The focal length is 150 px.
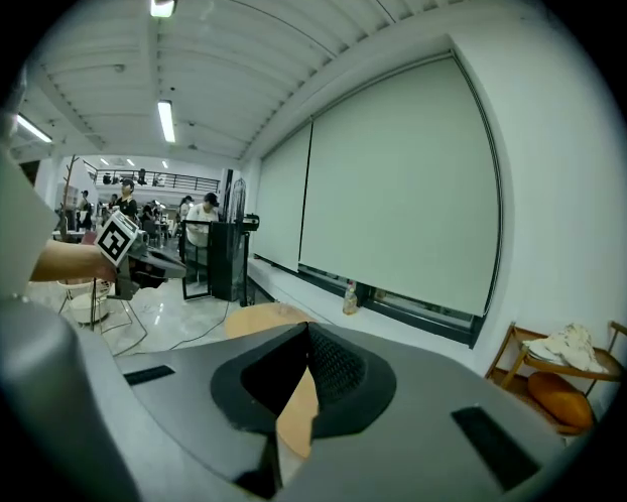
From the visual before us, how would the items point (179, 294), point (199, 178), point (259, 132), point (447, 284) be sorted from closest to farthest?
point (447, 284), point (179, 294), point (259, 132), point (199, 178)

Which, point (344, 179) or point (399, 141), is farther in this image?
point (344, 179)

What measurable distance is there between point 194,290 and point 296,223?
1.654 metres

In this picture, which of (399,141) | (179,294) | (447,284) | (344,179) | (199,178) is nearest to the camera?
(447,284)

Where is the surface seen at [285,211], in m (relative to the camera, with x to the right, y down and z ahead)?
(-0.385, -0.556, 2.065)

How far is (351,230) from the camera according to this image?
49.51 inches

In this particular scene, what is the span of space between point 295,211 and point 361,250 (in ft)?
3.427

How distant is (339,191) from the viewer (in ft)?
4.449

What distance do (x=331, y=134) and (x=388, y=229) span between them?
1222 mm

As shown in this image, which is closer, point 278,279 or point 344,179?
point 344,179

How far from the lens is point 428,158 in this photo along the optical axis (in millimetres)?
767

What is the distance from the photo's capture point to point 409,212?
0.900 m

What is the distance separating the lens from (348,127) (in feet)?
4.056

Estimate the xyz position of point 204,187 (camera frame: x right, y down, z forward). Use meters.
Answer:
(-4.039, -2.341, 4.679)

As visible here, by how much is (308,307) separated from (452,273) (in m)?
1.105

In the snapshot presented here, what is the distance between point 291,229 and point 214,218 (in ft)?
4.119

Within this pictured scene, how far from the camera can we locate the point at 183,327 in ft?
3.640

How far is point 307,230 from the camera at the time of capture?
5.559 feet

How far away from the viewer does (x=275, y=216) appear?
7.515ft

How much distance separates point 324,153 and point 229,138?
2418 mm

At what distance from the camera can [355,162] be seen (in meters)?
1.208

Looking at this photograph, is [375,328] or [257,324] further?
[375,328]

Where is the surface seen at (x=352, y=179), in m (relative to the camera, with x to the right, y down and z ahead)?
(0.340, -0.621, 1.242)
